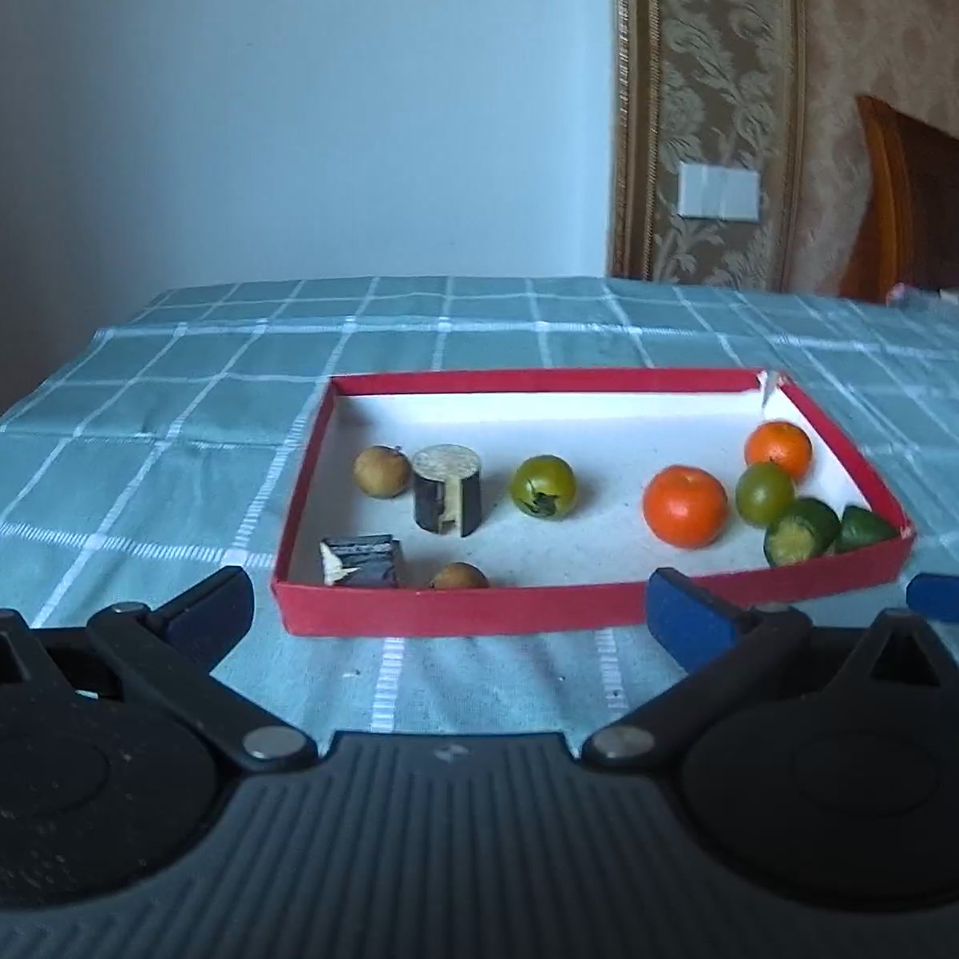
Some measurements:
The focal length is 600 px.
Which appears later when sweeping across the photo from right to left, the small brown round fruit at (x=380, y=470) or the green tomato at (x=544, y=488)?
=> the small brown round fruit
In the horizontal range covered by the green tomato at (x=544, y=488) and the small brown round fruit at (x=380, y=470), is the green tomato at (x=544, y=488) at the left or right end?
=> right
